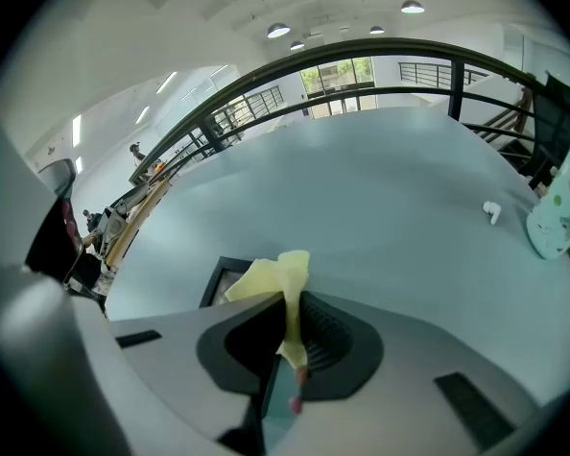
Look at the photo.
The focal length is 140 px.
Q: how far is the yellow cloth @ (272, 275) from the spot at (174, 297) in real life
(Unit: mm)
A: A string stretched from the spot at (174, 297) to the yellow cloth @ (272, 275) would measure 217 millimeters.
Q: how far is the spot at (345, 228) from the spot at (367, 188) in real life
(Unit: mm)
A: A string stretched from the spot at (367, 188) to the spot at (345, 228) would measure 78 millimeters.
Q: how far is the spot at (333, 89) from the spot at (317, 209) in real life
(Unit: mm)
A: A string stretched from the spot at (317, 209) to the spot at (333, 89) would measure 7085 millimeters.
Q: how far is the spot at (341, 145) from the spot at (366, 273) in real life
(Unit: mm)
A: A string stretched from the spot at (366, 273) to the spot at (341, 145) would measure 281 millimeters.
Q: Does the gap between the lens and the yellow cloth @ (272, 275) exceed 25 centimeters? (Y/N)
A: N
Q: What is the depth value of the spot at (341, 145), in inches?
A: The spot at (341, 145) is at a depth of 11.0 inches.
